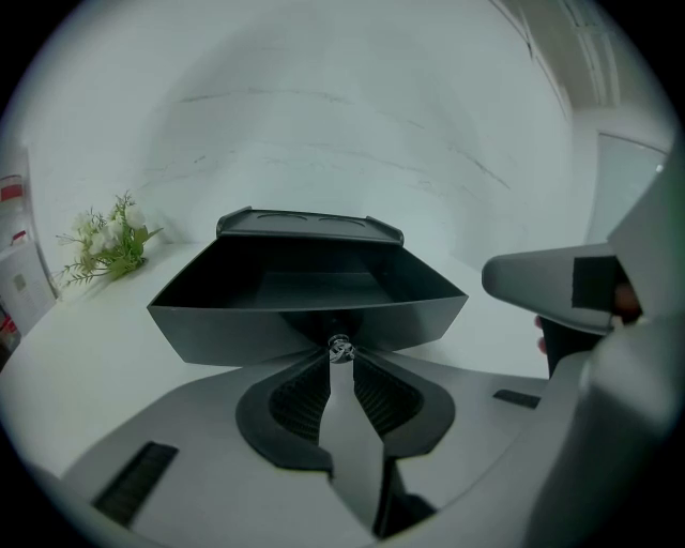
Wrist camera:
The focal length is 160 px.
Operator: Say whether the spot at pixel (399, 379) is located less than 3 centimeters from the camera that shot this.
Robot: no
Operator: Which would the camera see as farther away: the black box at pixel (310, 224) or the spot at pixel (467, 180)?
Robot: That's the spot at pixel (467, 180).
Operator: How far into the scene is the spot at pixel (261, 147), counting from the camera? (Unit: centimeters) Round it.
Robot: Around 23 centimeters.
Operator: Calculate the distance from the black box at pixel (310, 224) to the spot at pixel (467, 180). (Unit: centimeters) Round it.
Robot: 46 centimeters
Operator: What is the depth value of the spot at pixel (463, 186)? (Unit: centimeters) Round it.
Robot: 36 centimeters.
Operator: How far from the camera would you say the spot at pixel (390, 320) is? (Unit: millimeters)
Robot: 115 millimeters or so.
